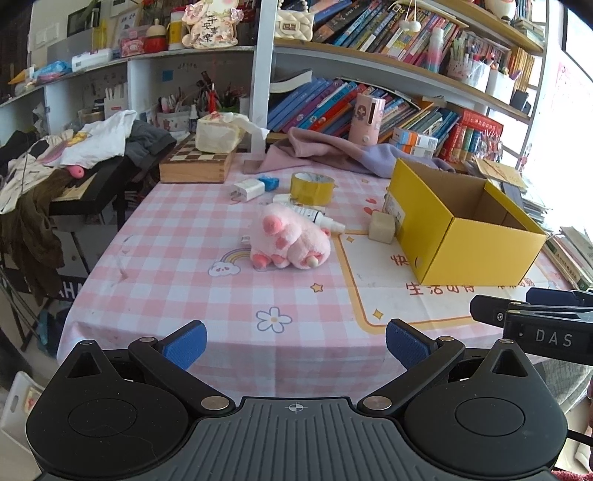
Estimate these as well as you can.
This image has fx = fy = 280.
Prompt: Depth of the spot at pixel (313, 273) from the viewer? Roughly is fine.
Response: 37 centimeters

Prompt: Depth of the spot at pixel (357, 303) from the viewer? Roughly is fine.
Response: 34 centimeters

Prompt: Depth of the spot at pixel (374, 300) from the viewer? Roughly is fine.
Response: 34 centimeters

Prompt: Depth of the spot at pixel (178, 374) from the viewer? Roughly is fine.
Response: 7 centimeters

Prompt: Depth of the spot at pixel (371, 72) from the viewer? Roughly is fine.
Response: 77 centimeters

